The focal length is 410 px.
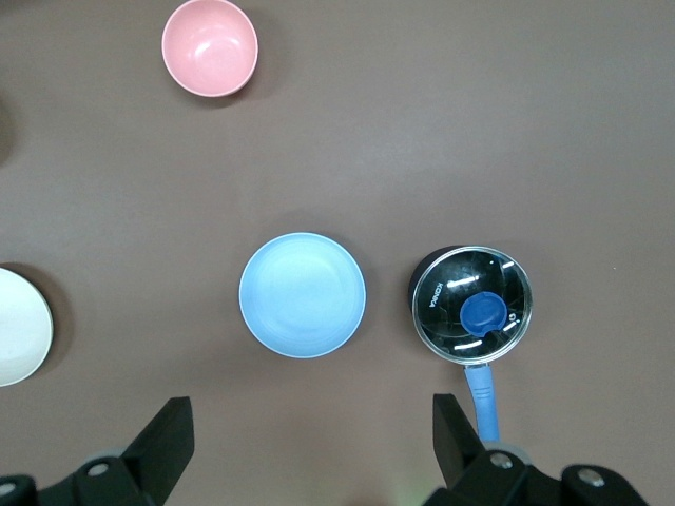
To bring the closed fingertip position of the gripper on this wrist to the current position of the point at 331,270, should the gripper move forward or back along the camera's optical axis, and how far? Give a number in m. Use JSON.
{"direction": "forward", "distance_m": 0.498}

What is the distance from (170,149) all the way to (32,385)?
0.472 m

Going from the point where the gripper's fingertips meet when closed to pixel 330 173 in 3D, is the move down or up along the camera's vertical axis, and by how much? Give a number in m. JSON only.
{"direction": "up", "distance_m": 0.189}

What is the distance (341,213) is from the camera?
65.7 cm

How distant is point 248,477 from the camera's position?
0.707 metres

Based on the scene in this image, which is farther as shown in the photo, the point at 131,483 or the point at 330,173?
the point at 330,173

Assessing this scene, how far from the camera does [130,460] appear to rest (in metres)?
0.113

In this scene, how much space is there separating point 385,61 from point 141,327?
0.585 meters

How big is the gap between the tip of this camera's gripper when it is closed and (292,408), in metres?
0.572

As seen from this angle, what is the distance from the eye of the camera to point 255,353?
0.685 m

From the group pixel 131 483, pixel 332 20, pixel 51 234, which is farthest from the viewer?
pixel 51 234

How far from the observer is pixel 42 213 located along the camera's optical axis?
0.664 metres

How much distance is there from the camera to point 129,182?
65.6 centimetres

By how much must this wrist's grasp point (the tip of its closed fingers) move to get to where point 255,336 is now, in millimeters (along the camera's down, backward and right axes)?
(71, -484, -123)

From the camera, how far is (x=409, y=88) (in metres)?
0.633

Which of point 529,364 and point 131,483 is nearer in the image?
point 131,483

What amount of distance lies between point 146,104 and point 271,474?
2.141 ft

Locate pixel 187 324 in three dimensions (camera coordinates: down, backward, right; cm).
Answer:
(11.6, -68.1, -25.6)

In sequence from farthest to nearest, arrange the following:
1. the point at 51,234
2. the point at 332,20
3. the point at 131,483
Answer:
the point at 51,234 → the point at 332,20 → the point at 131,483

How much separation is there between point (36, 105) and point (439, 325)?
2.364 ft

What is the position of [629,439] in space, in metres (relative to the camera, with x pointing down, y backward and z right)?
(0.315, -0.689, 0.492)

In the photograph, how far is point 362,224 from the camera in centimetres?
65.8

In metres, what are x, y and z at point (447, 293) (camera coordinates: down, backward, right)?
(0.057, -0.599, 0.158)

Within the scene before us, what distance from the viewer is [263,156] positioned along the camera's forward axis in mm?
649

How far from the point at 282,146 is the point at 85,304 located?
0.422 m

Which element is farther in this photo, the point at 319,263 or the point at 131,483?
the point at 319,263

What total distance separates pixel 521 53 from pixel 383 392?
58.6 centimetres
